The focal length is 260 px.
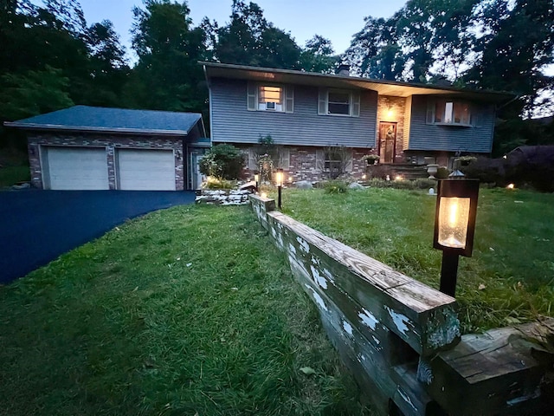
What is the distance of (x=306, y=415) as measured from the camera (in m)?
1.21

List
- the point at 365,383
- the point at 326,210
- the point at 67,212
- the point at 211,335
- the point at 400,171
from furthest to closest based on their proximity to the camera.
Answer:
the point at 400,171
the point at 67,212
the point at 326,210
the point at 211,335
the point at 365,383

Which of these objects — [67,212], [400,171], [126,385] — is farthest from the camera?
[400,171]

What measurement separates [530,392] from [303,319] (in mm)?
1173

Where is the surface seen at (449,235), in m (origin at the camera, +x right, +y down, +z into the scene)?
(0.66, 0.10, 1.01)

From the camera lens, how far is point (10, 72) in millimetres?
14367

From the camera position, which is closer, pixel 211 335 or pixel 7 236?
pixel 211 335

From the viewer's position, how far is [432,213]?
11.8ft

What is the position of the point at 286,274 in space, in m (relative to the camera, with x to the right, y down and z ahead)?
(0.09, 0.60, 2.36)

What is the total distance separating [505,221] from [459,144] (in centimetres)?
1047

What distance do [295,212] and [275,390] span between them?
2.34 meters

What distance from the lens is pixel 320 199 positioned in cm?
471

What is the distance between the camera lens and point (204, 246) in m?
3.38

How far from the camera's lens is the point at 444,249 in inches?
40.3

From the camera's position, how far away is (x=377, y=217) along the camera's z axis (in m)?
3.24

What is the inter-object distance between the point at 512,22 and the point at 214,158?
2114 cm

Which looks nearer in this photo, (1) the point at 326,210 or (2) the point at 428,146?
(1) the point at 326,210

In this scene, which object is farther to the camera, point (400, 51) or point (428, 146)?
point (400, 51)

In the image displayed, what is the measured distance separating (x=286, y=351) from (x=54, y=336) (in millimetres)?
1808

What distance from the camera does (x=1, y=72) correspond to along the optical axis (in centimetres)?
1413

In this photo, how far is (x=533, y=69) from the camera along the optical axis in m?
16.3

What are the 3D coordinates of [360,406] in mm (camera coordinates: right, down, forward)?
(375, 887, 1176)

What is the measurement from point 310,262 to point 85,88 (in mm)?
21280
